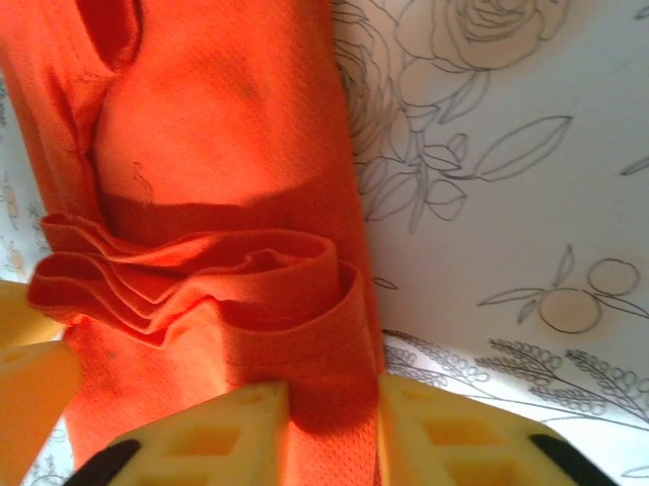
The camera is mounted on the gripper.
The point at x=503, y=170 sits 86 mm from the camera.
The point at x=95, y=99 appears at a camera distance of 127 mm.
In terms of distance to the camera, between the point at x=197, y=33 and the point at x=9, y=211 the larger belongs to the point at x=9, y=211.
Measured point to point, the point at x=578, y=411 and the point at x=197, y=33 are 130 mm apart.
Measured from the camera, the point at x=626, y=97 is 73 mm away.
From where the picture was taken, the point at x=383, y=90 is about 95 mm away.
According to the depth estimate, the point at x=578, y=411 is 89 mm from the camera.
